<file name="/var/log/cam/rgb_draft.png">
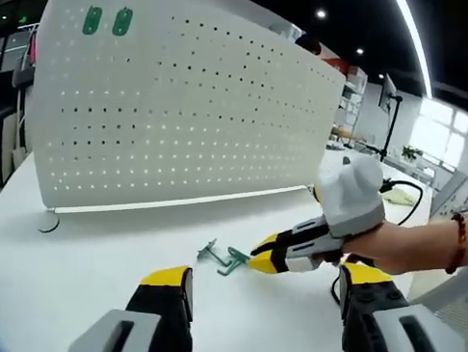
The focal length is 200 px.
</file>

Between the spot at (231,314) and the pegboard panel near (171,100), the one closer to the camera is the spot at (231,314).
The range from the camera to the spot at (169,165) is 36 centimetres.
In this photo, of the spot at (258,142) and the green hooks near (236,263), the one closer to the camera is the green hooks near (236,263).
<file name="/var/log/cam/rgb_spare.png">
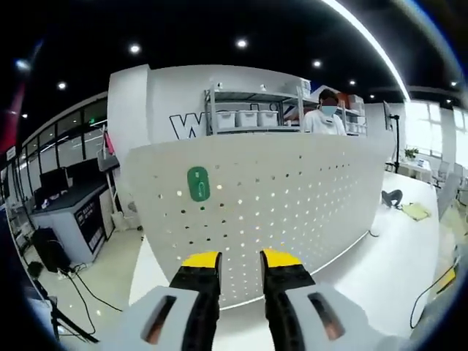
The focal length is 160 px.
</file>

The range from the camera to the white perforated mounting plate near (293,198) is 24 centimetres.
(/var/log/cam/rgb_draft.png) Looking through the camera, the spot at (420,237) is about 15 centimetres away.
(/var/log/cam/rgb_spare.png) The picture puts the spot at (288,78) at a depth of 276 centimetres.
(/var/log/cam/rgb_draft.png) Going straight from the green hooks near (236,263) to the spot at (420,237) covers 25 centimetres.
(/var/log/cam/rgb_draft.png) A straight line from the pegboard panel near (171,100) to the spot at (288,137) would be 29 centimetres long.
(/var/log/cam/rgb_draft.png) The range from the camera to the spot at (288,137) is 47 centimetres.
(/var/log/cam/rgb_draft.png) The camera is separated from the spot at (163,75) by 28 centimetres.
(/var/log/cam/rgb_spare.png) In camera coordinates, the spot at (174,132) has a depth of 229 centimetres.
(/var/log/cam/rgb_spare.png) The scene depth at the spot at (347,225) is 34 centimetres.
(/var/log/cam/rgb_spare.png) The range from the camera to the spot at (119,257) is 128 centimetres.
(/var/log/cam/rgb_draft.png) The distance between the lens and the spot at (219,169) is 42 centimetres.
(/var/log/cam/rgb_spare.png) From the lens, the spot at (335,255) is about 37 centimetres away.
